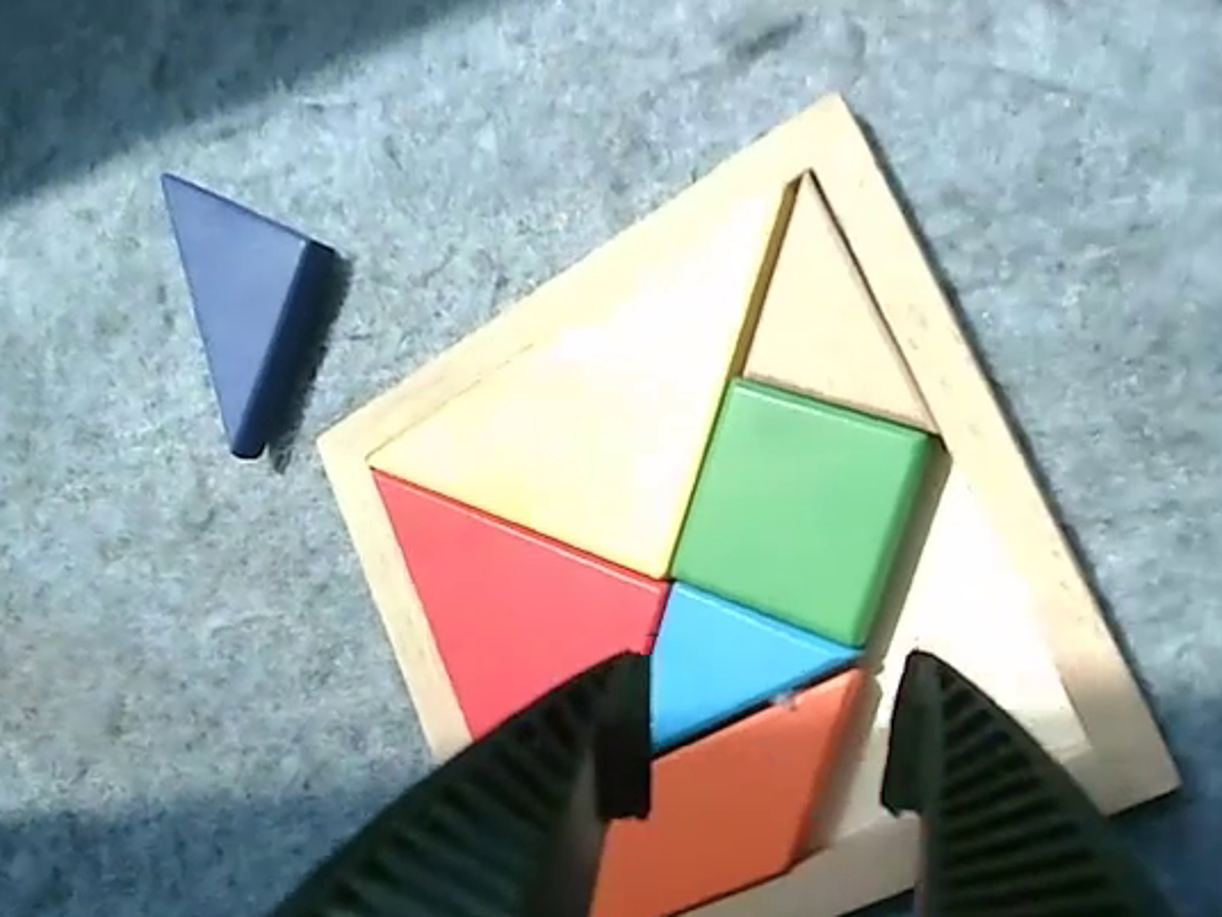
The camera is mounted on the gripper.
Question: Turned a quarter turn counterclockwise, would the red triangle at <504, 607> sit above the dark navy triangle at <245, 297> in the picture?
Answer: yes

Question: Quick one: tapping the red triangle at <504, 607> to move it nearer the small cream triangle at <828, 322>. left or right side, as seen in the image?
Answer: left

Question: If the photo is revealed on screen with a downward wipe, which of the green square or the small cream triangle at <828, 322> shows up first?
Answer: the small cream triangle

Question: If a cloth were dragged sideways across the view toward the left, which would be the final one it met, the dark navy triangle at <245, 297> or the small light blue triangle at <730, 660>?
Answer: the dark navy triangle

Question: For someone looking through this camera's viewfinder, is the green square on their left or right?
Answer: right

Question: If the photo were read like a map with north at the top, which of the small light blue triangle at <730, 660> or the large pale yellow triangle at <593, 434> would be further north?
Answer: the large pale yellow triangle

